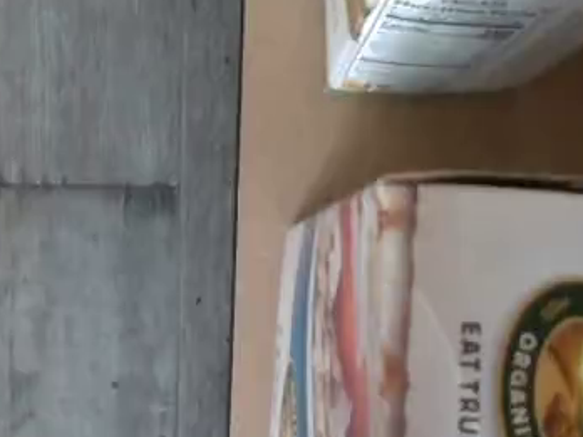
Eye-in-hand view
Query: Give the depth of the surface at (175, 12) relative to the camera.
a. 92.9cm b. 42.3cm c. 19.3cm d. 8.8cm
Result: b
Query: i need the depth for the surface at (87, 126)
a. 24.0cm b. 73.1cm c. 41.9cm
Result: c
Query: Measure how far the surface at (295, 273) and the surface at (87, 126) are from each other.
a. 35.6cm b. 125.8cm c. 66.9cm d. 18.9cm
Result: d
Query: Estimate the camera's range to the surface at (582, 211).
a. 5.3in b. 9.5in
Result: a
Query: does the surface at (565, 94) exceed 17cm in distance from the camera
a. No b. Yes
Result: b
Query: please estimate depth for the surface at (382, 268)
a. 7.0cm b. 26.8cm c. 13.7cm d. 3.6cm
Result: c
